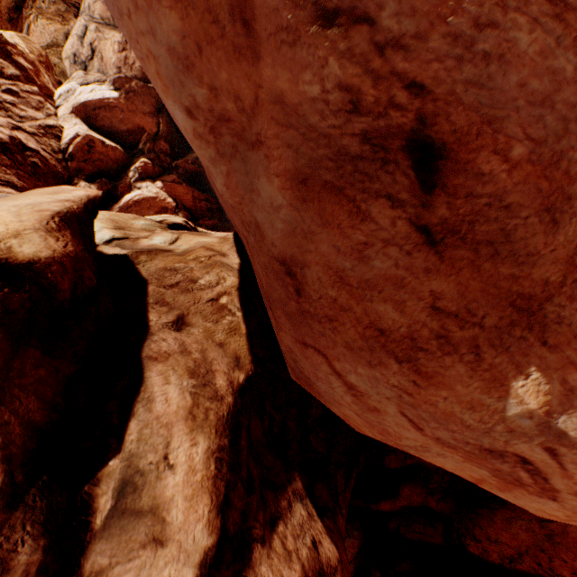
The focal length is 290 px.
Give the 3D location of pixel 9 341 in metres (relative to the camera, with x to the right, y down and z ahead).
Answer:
(-3.51, 0.66, 3.63)

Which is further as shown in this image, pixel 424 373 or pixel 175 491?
pixel 175 491

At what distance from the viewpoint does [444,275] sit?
2869mm

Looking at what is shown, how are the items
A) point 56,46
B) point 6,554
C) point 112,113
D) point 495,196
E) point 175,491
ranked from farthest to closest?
point 56,46, point 112,113, point 175,491, point 6,554, point 495,196

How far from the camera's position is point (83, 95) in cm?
1867

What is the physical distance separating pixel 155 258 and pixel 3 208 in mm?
3120

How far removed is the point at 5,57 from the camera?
58.5 ft

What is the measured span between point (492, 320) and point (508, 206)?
1.06 m

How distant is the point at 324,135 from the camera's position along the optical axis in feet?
9.36

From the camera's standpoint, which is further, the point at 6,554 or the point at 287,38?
the point at 6,554

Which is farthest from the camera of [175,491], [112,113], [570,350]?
[112,113]

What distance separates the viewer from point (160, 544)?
378 centimetres

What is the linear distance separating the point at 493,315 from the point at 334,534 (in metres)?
7.12

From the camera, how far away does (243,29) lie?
243cm

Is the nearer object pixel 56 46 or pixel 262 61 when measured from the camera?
pixel 262 61

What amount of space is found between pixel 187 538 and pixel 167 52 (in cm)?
605

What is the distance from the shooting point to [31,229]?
426cm

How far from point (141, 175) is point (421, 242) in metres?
21.3

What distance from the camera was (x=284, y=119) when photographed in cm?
292

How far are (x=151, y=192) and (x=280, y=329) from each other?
61.4 feet

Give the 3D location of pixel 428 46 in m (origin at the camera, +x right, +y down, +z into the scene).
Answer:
(0.97, -1.67, 2.00)

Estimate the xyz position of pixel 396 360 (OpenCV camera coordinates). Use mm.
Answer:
(1263, 840, 3383)

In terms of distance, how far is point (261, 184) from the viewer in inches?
149
